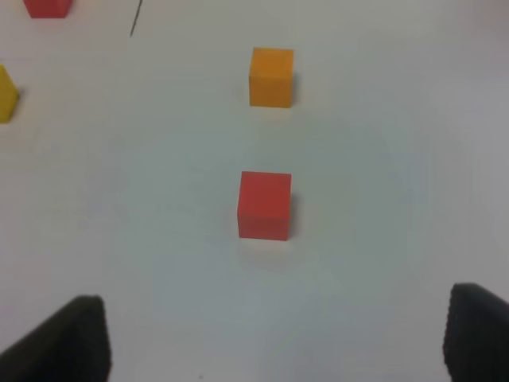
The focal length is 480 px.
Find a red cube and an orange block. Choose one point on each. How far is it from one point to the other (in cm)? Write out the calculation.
Red cube: pixel (264, 196), depth ≈ 37.1 cm
Orange block: pixel (271, 73), depth ≈ 45.2 cm
Offset in the image plane ≈ 11.4 cm
Depth offset = 45.2 - 37.1 = 8.1 cm
Distance = √(offset in the image plane² + depth offset²) = √(11.4² + 8.1²) = 14.0 cm
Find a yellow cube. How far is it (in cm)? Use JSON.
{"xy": [8, 91], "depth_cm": 47.2}
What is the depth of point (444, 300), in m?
0.37
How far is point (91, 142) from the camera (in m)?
0.46
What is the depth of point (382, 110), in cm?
48.3
